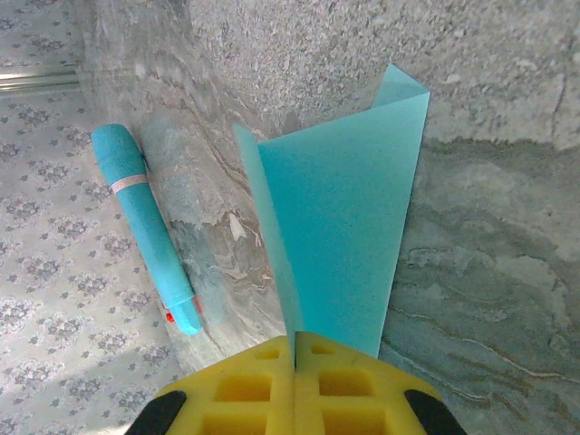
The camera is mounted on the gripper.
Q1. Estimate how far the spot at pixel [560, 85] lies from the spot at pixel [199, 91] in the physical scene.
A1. Approx. 18.1 cm.

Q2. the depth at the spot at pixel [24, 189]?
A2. Approx. 63.8 cm.

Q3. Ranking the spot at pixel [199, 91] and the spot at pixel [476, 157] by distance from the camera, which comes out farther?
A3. The spot at pixel [199, 91].

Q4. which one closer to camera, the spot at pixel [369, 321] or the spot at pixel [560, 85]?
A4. The spot at pixel [560, 85].

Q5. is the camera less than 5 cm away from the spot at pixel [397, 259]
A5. No.

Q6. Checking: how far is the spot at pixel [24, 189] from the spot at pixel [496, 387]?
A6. Approx. 77.4 cm.

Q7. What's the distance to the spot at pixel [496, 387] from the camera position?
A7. Approx. 9.6 cm.

